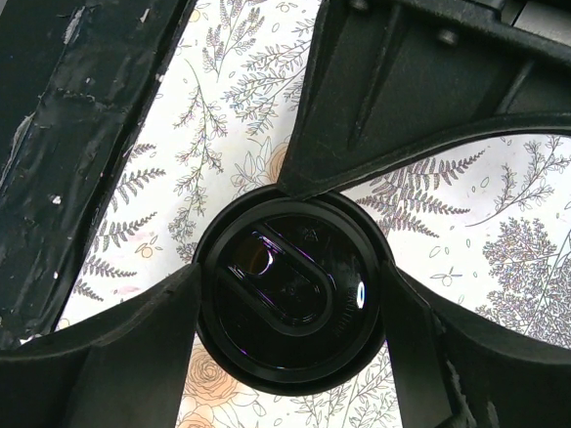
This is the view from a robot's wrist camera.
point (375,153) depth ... 13 cm
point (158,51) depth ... 29 cm
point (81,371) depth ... 7 cm
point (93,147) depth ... 28 cm
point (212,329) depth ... 15 cm
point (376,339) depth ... 15 cm
